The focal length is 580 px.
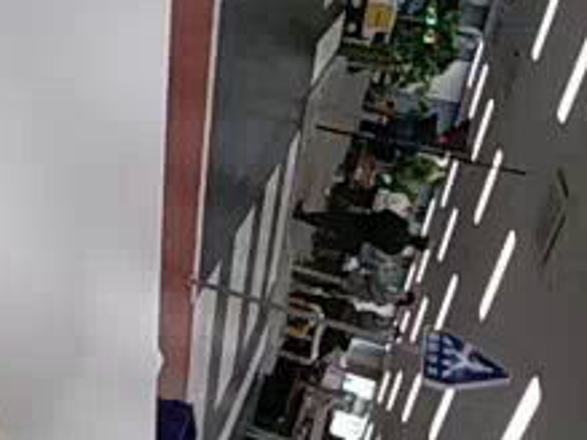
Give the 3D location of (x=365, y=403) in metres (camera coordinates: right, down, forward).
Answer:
(1.060, 2.803, 9.324)

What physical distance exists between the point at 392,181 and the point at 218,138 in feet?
21.305

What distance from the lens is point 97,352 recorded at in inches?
24.22

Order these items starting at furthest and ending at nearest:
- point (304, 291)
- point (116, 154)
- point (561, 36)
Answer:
1. point (304, 291)
2. point (561, 36)
3. point (116, 154)

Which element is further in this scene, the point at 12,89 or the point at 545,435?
the point at 545,435

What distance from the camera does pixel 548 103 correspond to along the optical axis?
21.835 feet

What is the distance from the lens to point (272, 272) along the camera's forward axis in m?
6.689

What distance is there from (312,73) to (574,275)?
3122 mm

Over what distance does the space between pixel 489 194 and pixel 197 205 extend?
551.5 centimetres

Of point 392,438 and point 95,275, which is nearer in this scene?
point 95,275

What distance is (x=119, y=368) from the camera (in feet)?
2.284

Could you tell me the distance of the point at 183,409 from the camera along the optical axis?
7.722ft

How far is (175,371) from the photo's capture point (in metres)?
4.027

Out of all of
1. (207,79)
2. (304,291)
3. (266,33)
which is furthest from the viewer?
(304,291)

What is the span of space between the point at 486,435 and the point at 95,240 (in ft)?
19.584

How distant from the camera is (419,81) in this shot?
29.451ft

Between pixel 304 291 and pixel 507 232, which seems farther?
pixel 304 291

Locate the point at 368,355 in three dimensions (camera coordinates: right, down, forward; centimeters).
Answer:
(112.9, 211.3, 952.6)

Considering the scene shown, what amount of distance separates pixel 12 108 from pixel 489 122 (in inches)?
367.24

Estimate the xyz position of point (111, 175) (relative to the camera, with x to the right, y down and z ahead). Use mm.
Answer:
(-175, -42, 536)

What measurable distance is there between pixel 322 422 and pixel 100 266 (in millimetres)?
9054

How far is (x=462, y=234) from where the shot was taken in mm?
8728

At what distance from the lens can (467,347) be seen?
360.6cm
